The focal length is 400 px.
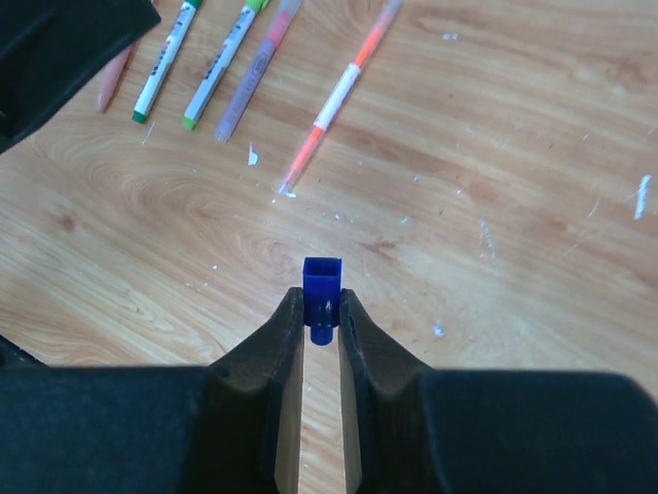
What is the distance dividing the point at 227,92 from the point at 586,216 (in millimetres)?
261

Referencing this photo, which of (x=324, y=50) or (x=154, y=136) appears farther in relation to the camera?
(x=154, y=136)

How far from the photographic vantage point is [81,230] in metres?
0.329

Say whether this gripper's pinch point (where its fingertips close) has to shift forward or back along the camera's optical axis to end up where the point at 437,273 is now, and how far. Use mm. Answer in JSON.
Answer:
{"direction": "forward", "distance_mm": 112}

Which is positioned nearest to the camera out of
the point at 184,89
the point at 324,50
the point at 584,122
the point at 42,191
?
the point at 584,122

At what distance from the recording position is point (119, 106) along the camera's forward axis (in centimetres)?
32.6

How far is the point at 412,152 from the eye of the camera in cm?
26.8

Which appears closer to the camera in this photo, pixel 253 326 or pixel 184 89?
pixel 253 326

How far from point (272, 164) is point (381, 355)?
0.747ft

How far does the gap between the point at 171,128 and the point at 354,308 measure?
0.847ft

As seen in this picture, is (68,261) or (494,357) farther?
(68,261)

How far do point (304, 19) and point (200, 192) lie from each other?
0.150 meters

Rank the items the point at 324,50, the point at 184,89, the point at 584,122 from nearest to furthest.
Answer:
the point at 584,122
the point at 324,50
the point at 184,89

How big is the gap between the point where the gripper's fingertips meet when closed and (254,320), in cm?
15.1

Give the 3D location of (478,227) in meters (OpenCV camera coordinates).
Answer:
(0.098, -0.011, 0.256)

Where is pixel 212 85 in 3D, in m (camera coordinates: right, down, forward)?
(-0.085, -0.119, 0.298)

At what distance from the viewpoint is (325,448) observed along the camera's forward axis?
272 mm

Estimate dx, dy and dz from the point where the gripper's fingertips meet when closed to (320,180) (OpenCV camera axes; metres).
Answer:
(0.002, -0.065, 0.133)

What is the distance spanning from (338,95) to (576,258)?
185 mm

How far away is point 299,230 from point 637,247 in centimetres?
21.0

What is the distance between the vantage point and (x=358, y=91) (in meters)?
0.279

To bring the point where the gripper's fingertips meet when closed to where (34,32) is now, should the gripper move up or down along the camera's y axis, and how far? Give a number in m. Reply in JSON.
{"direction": "up", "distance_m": 0.096}

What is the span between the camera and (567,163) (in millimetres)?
246

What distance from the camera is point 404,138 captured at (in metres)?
0.270

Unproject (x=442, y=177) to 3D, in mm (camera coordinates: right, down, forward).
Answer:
(77, -44, 263)

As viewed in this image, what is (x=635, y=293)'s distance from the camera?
23.4cm

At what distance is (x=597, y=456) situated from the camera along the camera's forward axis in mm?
30
